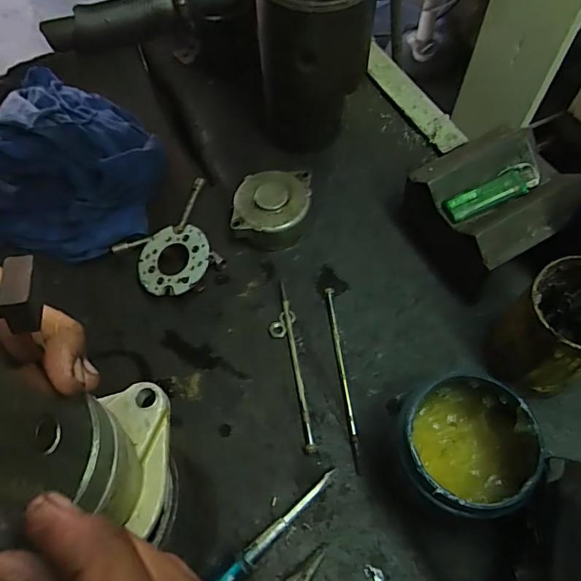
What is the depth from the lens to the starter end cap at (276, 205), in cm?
49.7
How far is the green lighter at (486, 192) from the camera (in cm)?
41.4
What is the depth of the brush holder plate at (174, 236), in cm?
49.0
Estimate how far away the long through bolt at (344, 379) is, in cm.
42.2
